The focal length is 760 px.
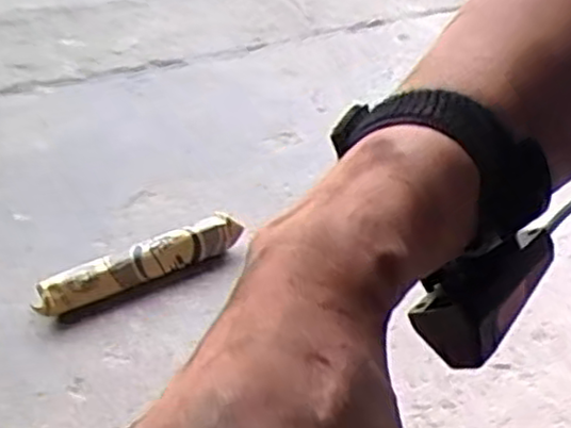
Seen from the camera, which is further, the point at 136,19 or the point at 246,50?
the point at 136,19

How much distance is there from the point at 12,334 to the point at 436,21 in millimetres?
645

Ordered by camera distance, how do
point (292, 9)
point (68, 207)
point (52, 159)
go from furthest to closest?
point (292, 9), point (52, 159), point (68, 207)

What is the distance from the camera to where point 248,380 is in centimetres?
20.5

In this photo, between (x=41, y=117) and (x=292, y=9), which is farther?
(x=292, y=9)

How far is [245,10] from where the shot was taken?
100.5cm

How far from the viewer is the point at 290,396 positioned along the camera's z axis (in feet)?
0.662

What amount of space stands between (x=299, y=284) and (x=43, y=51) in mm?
809

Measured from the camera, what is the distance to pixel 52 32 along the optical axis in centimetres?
97.7

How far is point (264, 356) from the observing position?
0.686ft

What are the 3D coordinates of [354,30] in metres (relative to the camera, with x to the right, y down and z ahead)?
(0.088, -0.235, 0.962)

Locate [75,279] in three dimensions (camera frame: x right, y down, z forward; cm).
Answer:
(-15.7, 4.9, 57.3)

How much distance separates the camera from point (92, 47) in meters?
0.941

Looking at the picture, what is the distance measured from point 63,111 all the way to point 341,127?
0.612 meters

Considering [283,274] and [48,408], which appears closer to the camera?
[283,274]

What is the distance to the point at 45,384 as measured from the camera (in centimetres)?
52.9

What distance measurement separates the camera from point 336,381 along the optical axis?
0.203m

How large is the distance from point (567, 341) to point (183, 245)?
0.975 feet

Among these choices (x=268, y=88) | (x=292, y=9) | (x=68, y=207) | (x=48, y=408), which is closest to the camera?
(x=48, y=408)

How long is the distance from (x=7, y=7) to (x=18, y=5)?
1.7 centimetres

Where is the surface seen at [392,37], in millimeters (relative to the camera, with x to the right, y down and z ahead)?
(134, -220, 937)

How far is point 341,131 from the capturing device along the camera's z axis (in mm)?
286

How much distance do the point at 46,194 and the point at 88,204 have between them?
0.148 ft
